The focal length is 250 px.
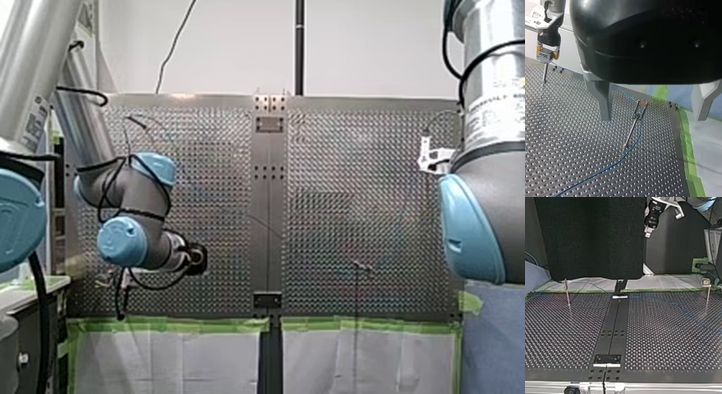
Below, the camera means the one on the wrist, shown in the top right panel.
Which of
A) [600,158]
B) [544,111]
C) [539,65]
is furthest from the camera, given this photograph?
[539,65]

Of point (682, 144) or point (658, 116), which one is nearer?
point (682, 144)

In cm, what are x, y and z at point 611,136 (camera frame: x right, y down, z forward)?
(-3.8, 12.2, 79.5)

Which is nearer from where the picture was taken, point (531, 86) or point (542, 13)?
point (542, 13)

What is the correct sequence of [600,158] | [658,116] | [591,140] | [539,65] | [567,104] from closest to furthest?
[600,158] < [591,140] < [567,104] < [658,116] < [539,65]

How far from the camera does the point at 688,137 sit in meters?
0.933

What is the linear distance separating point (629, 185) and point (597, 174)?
8.9 cm

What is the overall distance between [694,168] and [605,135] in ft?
0.990

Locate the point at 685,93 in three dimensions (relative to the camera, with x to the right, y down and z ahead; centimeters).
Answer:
(33.5, -2.4, 133.6)

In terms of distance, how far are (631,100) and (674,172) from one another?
394mm

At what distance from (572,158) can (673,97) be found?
788 millimetres

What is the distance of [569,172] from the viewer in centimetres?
62.3

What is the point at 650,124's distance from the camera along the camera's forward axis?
932 millimetres

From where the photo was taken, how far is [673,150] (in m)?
0.831

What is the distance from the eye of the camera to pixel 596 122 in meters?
0.835

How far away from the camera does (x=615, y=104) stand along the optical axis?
975 mm

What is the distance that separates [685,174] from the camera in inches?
29.37

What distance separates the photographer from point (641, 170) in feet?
2.318

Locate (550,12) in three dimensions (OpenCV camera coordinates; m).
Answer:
(-0.218, -0.257, 0.770)

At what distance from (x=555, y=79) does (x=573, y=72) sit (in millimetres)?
113

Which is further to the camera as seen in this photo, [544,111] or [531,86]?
[531,86]

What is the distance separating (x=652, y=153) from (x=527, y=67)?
60.3 cm

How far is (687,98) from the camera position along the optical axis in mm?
1317
